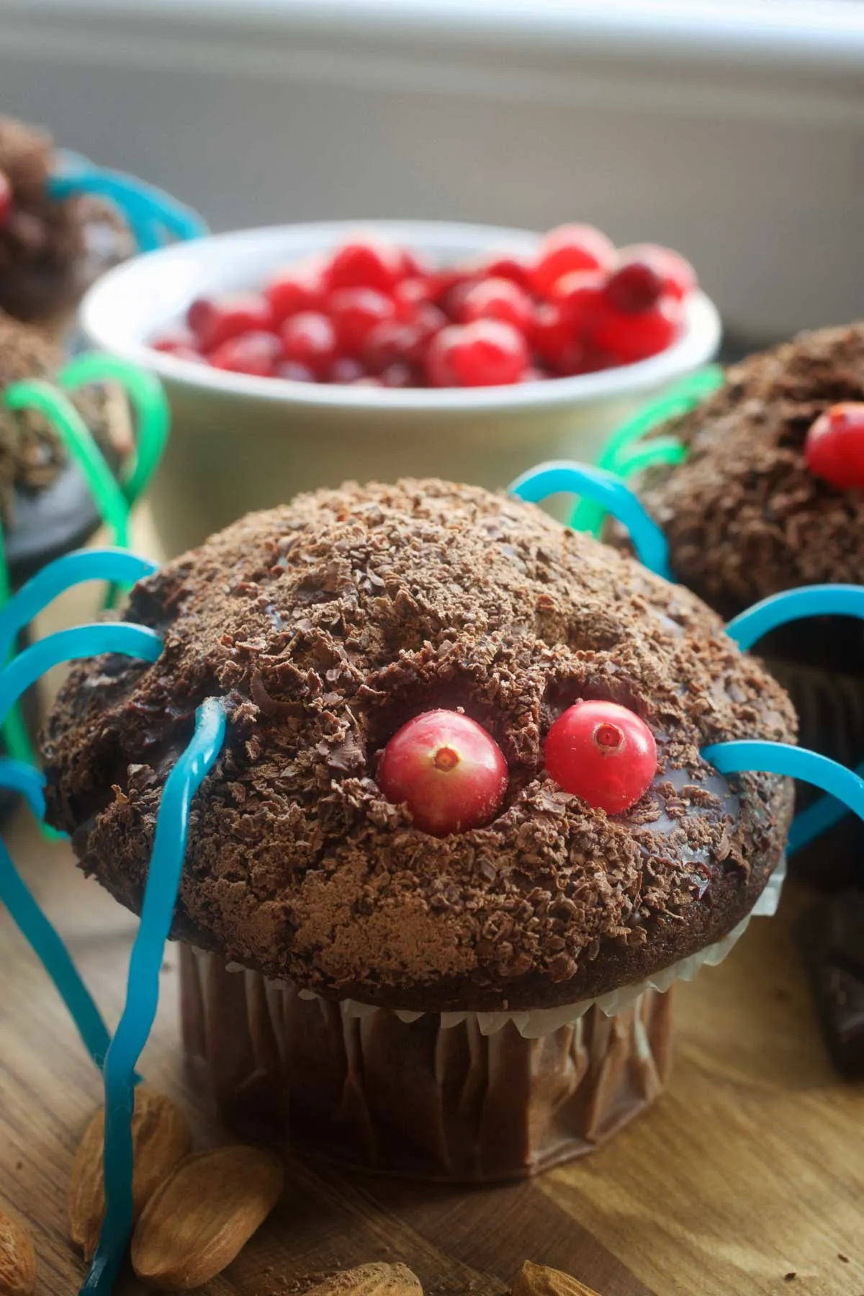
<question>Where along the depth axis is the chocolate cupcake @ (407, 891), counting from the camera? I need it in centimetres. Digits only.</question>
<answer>22.3</answer>
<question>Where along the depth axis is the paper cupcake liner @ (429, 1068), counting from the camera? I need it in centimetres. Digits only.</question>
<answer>24.0</answer>
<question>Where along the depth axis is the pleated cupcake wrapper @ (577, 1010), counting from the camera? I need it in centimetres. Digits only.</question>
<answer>23.2</answer>
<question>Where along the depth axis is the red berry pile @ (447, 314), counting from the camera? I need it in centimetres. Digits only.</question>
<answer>34.6</answer>
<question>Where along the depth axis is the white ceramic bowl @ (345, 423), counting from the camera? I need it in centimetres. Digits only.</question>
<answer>31.0</answer>
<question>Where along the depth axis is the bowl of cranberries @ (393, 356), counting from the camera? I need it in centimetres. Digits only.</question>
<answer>32.9</answer>
